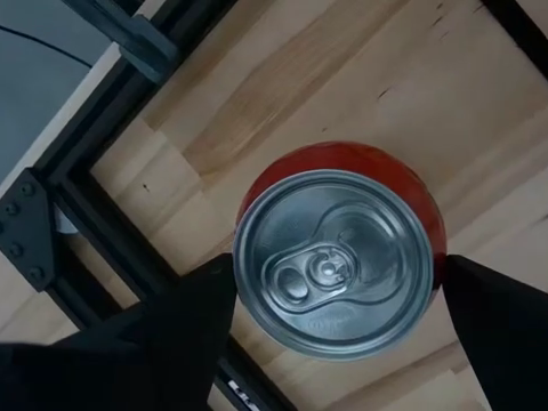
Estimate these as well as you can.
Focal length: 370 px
**A tight bounding box around the black frame rail seen at column 58, row 184 must grow to also include the can seen at column 339, row 235. Which side edge has to be pushed outward, the left or right one?**
right

**First claim: the can seen at column 339, row 235 is not nearer the camera than the black frame rail seen at column 58, row 184. Second claim: the black frame rail seen at column 58, row 184 is not nearer the camera than the can seen at column 339, row 235. Which is mistaken, the second claim or the first claim?**
the first claim

**Suppose the black frame rail seen at column 58, row 184 got nudged directly toward the can seen at column 339, row 235. Would it move to the left or right in the image?**
right

